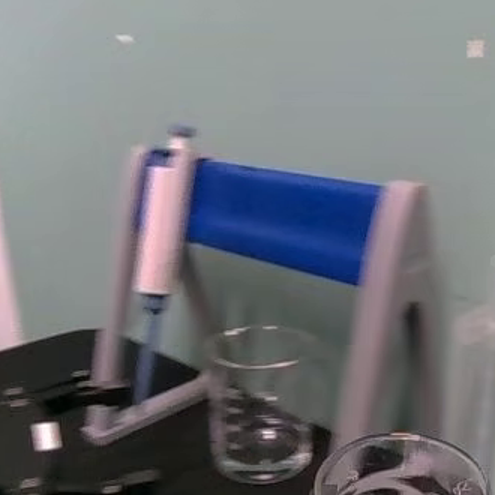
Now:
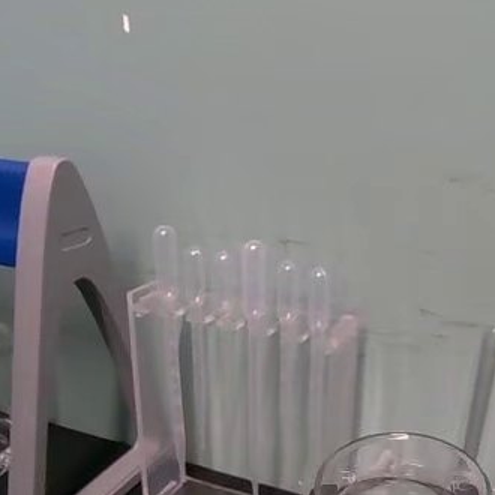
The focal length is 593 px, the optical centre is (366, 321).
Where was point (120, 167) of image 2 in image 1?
[443, 190]
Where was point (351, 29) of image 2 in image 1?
out of view
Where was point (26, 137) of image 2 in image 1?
[349, 158]
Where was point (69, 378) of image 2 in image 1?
hidden
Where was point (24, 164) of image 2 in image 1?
[378, 187]
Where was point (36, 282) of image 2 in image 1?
[381, 303]
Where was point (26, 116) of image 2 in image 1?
[353, 138]
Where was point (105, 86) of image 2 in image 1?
[442, 110]
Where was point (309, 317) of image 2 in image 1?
out of view
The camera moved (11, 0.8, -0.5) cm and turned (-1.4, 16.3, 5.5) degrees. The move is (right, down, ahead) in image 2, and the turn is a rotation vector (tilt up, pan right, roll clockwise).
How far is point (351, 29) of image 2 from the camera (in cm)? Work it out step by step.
Match in image 1: out of view, so can't triangulate
Depth by eye ≈ 36.3 cm
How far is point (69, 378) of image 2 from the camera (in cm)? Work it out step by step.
Match in image 1: hidden, so can't triangulate
Depth by eye ≈ 55.1 cm
